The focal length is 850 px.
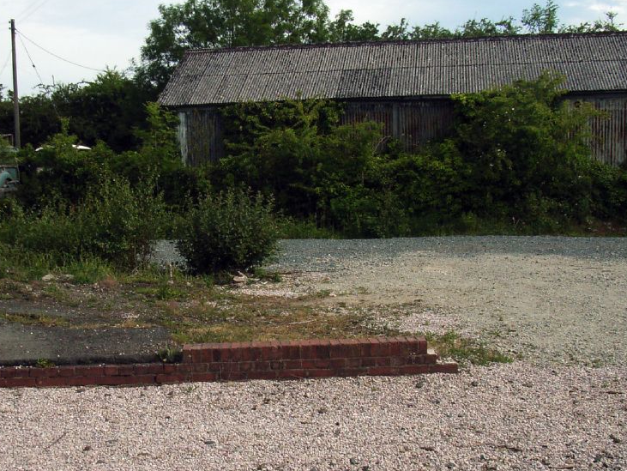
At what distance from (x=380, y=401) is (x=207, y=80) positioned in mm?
20068

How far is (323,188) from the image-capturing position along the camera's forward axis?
2111 centimetres

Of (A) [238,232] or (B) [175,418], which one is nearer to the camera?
(B) [175,418]

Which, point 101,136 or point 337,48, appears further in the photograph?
point 101,136

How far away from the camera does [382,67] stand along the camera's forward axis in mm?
24995

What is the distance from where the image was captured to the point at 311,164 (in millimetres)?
21449

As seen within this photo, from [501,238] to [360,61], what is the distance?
906 cm

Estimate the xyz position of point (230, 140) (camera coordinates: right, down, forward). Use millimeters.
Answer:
(-2341, -2661, 23717)

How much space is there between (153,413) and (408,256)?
404 inches

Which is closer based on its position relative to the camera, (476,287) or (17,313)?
(17,313)

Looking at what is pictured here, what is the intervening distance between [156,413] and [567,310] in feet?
18.3

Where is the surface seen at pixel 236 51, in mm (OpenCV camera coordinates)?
(-2445, -5753, 26764)

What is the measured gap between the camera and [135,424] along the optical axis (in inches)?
215

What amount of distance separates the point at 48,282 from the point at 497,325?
203 inches

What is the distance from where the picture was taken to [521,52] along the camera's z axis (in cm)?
2546

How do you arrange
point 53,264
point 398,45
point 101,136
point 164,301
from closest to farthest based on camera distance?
point 164,301 → point 53,264 → point 398,45 → point 101,136

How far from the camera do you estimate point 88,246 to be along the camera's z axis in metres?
11.9

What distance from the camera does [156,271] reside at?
11.8 meters

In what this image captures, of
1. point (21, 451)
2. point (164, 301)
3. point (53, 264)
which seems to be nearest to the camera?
point (21, 451)

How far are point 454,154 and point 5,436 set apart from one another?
56.9 ft

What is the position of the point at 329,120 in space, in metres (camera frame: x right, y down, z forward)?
(0.42, -3.10, 23.23)

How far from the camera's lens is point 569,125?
20.8 m

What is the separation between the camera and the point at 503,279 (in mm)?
12394
